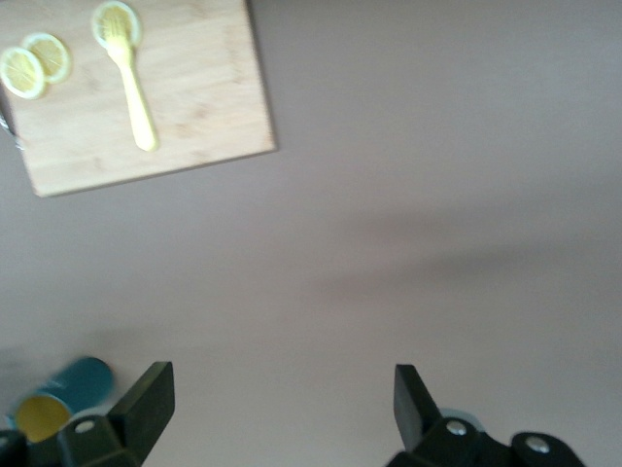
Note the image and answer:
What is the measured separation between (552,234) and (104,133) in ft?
2.005

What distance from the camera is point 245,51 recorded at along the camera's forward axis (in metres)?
0.464

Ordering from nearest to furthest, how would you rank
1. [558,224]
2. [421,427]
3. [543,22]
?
[421,427]
[543,22]
[558,224]

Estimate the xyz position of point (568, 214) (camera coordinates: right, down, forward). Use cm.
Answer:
(33.9, -2.7, 49.6)

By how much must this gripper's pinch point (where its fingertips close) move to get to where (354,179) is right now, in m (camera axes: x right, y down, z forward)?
(0.065, -0.133, 0.337)

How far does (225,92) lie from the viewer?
0.475 m

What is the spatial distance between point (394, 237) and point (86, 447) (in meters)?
0.452

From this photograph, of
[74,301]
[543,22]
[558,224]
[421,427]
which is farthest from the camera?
[74,301]

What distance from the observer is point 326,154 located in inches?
19.55

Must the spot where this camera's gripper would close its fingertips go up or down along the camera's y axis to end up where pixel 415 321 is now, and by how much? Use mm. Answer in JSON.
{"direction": "down", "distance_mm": 63}

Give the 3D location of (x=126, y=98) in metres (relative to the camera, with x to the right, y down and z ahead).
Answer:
(-0.240, -0.175, 0.480)

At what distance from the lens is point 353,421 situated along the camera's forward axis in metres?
0.568

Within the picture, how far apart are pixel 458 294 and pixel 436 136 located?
21.8 cm

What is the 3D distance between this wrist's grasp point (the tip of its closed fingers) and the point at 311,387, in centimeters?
43.1

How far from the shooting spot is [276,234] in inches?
20.46

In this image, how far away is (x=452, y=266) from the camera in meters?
0.516

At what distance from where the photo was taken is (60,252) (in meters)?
0.539

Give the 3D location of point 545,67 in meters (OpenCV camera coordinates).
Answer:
(0.289, -0.209, 0.464)

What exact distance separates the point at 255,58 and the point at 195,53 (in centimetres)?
7.5

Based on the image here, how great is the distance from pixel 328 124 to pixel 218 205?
184mm

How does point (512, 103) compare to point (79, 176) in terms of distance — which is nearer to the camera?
point (512, 103)

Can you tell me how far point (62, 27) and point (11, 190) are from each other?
0.233 metres

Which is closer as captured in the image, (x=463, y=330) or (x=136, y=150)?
(x=136, y=150)

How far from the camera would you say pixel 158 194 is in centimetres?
51.7

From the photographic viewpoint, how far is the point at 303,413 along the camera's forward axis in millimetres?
570

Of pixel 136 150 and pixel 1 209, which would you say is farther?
pixel 1 209

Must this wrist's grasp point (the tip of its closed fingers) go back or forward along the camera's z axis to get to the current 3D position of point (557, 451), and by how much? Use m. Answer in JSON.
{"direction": "back", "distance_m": 0.072}
